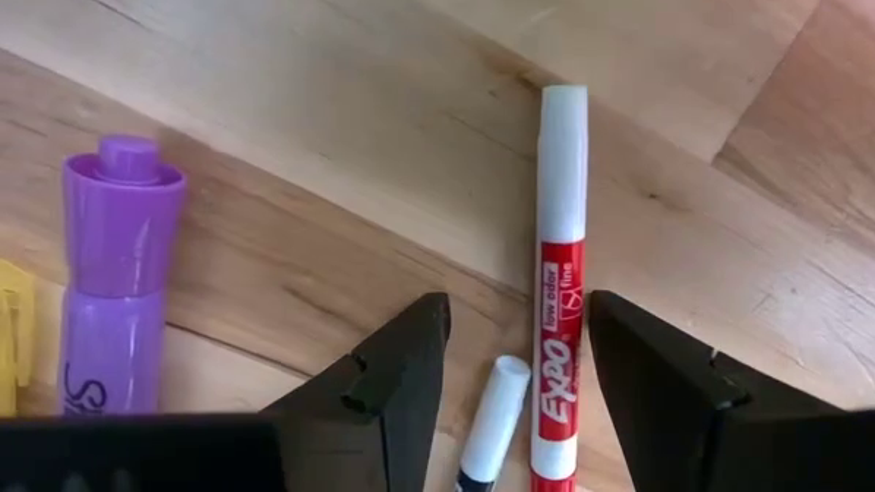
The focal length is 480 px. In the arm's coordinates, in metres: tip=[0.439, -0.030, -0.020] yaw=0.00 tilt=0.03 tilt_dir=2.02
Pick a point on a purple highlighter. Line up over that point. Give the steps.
Purple highlighter: pixel (109, 271)
Where the gripper would land: (522, 311)
Gap right in the picture ~ -0.073 m
Gap up in the picture ~ 0.020 m
Picture right, in the arm's axes = (cos(yaw), sin(yaw)) = (cos(0.00), sin(0.00)) = (1.000, 0.000)
Picture up, in the arm's axes = (-sin(yaw), cos(yaw)) = (0.000, 1.000)
Move = gap right * picture right + gap up * picture up = -0.073 * (1.000, 0.000) + 0.020 * (0.000, 1.000) = (-0.073, 0.020) m
Goal = tip + move = (0.439, -0.030) + (-0.073, 0.020) = (0.366, -0.010) m
Length of the move = sqrt((-0.073)**2 + 0.020**2) = 0.076 m
Lined up before the move (within 0.02 m)? 0.076 >= 0.02, so no
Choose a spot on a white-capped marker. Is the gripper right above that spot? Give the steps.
White-capped marker: pixel (490, 413)
Where the gripper would land: (522, 311)
Gap right in the picture ~ -0.007 m
Gap up in the picture ~ -0.016 m
Picture right, in the arm's axes = (cos(yaw), sin(yaw)) = (cos(0.00), sin(0.00)) = (1.000, 0.000)
Picture up, in the arm's axes = (-sin(yaw), cos(yaw)) = (0.000, 1.000)
Move = gap right * picture right + gap up * picture up = -0.007 * (1.000, 0.000) + (-0.016) * (0.000, 1.000) = (-0.007, -0.016) m
Goal = tip + move = (0.439, -0.030) + (-0.007, -0.016) = (0.432, -0.046) m
Length of the move = sqrt((-0.007)**2 + (-0.016)**2) = 0.017 m
Lined up (within 0.02 m)? 0.017 < 0.02, so yes
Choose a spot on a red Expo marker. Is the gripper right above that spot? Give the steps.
Red Expo marker: pixel (561, 258)
Where the gripper would land: (522, 311)
Gap right in the picture ~ 0.005 m
Gap up in the picture ~ 0.020 m
Picture right, in the arm's axes = (cos(yaw), sin(yaw)) = (cos(0.00), sin(0.00)) = (1.000, 0.000)
Picture up, in the arm's axes = (-sin(yaw), cos(yaw)) = (0.000, 1.000)
Move = gap right * picture right + gap up * picture up = 0.005 * (1.000, 0.000) + 0.020 * (0.000, 1.000) = (0.005, 0.020) m
Goal = tip + move = (0.439, -0.030) + (0.005, 0.020) = (0.444, -0.010) m
Length of the move = sqrt(0.005**2 + 0.020**2) = 0.021 m
Lined up (within 0.02 m)? 0.021 >= 0.02, so no
